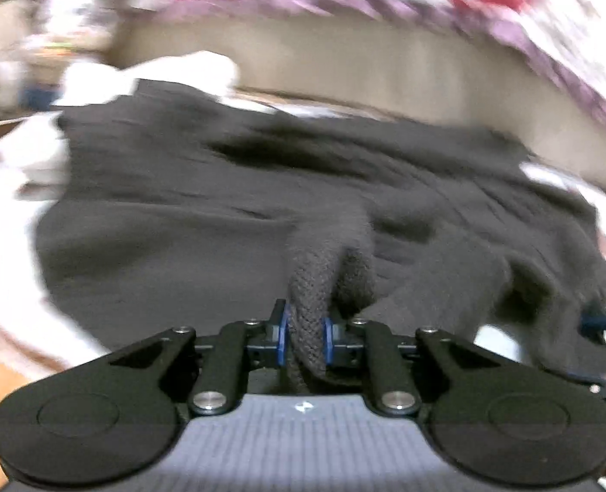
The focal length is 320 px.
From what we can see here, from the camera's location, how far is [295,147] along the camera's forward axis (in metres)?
0.34

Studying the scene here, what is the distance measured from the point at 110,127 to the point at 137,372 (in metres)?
0.31

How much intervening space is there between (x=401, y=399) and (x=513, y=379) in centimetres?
3.1

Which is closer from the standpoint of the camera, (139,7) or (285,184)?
(285,184)

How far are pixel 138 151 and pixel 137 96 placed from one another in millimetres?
101

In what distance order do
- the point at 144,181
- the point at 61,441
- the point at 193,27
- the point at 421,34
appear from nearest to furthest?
the point at 61,441 < the point at 144,181 < the point at 421,34 < the point at 193,27

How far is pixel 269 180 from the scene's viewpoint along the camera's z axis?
1.053 ft

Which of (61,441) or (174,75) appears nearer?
(61,441)

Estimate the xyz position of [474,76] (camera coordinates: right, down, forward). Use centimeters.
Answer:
(29.2, -28.4, 42.8)

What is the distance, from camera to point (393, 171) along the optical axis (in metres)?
0.33

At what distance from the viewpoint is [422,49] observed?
0.41 metres

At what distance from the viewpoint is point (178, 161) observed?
316 mm

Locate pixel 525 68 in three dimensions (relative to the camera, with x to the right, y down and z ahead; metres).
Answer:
(0.384, -0.301, 0.385)

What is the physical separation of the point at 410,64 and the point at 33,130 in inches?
22.23

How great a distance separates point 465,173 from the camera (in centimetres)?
33.4

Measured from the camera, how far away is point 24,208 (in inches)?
11.92

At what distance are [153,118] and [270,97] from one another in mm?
291

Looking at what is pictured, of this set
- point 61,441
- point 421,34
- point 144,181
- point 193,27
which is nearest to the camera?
point 61,441

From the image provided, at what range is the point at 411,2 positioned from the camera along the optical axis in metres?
0.35

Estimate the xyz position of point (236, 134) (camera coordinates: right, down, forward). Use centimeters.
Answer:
(-7.6, -12.7, 34.5)

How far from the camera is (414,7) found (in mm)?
358

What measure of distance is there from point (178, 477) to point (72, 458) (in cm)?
2.1

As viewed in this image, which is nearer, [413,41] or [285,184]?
[285,184]
